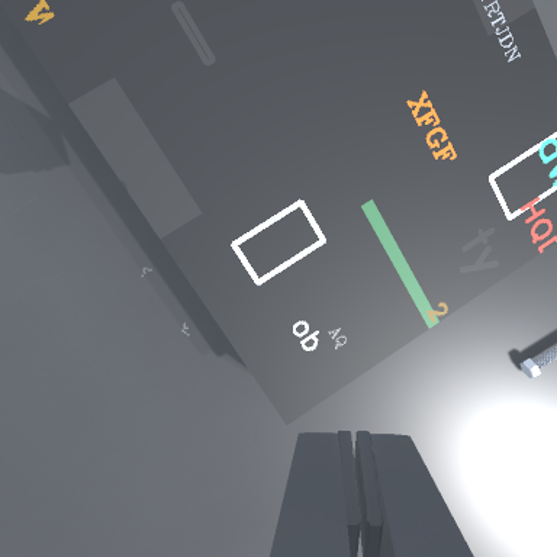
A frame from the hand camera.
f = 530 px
Input: Is the fingertip distance to the bolt near (554, 353) shorter than 6.7 cm?
Output: No.
Input: Is the fingertip distance to the spot at pixel (211, 224) shorter than 5 cm?
Output: No.
Input: Is the fingertip distance to the spot at pixel (211, 419) shorter than 10 cm?
Output: Yes.
Input: Is the fingertip distance to the spot at pixel (205, 483) shorter than 7 cm?
Output: No.
